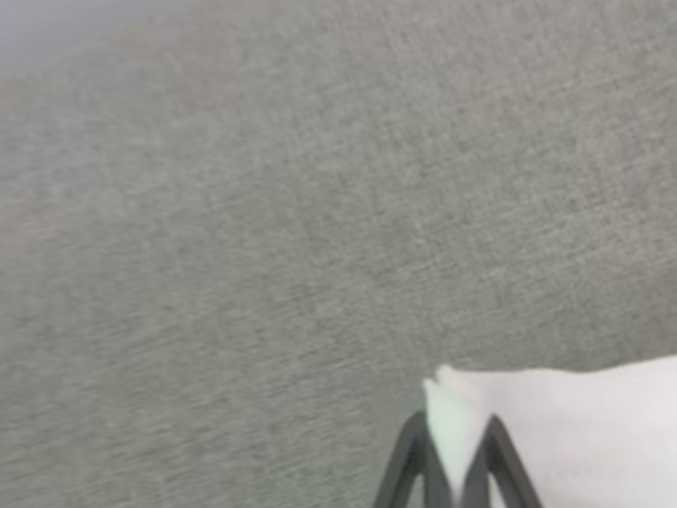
please estimate depth for the point at column 118, row 424
Roughly is fine. -> Approximately 7 inches
How far is the point at column 591, row 258 located from the point at column 171, row 70? Roughly is fine. -> Approximately 5 inches
depth from camera for the point at column 237, row 310
Roughly is fine. -> Approximately 7 inches
Using depth, how far is the point at column 237, row 310 from the point at column 473, row 14? Roughly is fine. -> Approximately 4 inches
Estimate the camera's range to the point at column 171, row 70. Roughly is fine. -> Approximately 8 inches
